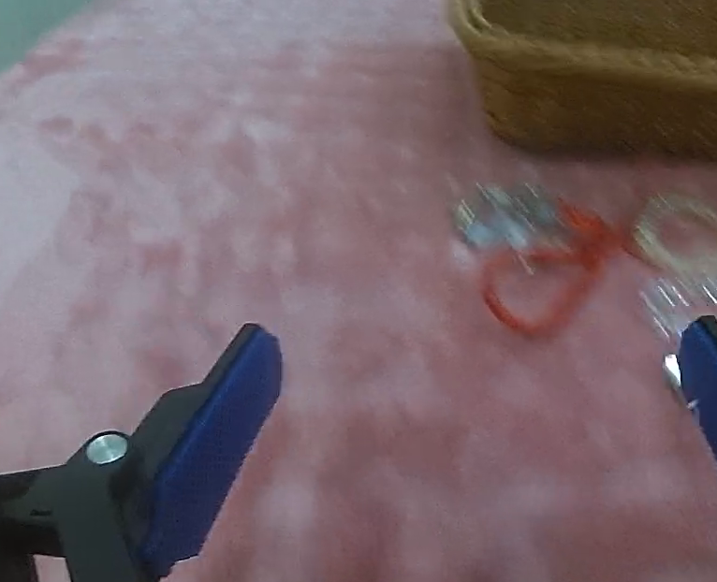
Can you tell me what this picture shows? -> A gripper reaches over a pink, soft-looking cloth where a few blurry jewellery-like items, including a red loop, lie near a brown woven basket.
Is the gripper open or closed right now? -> The gripper is open, with its two fingers spread wide apart.
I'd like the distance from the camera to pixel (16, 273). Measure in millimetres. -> Roughly 209 mm from the viewpoint.
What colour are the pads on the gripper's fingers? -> Dark blue.
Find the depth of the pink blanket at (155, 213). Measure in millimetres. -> Depth: 236 mm.
